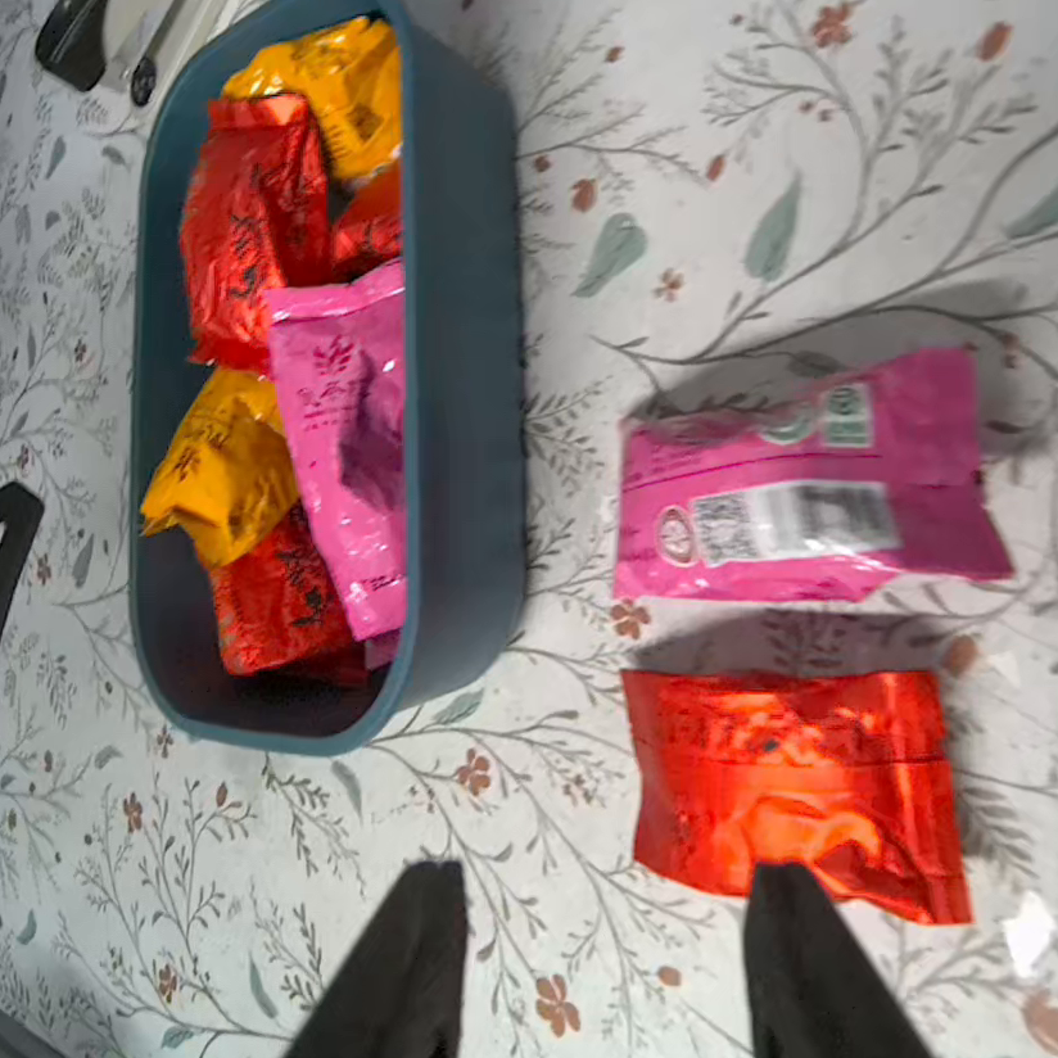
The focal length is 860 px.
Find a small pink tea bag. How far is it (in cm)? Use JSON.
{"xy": [824, 497], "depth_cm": 19.5}
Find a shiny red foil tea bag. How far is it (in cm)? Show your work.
Position in the image: (791, 769)
Edges: (642, 797), (954, 798)
Apparent span = sqrt((954 - 642)**2 + (798 - 797)**2) = 312 px
Real span ~ 8.8 cm
Depth = focal length * real span / apparent span = 860 * 8.8 / 312 = 24.3 cm
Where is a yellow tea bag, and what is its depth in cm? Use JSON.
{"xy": [226, 485], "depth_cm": 31.7}
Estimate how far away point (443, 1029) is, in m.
0.086
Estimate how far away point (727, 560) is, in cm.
21.4
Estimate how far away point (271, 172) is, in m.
0.319
